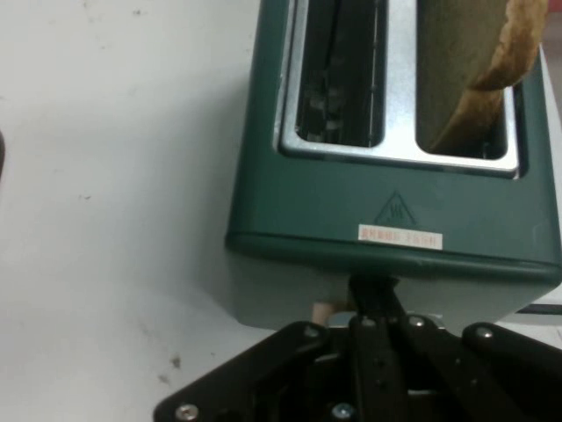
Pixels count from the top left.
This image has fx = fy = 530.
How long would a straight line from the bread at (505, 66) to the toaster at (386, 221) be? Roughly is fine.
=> Approximately 70mm.
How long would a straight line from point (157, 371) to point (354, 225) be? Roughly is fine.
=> Approximately 194mm.
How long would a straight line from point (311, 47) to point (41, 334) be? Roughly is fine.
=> Approximately 247mm.
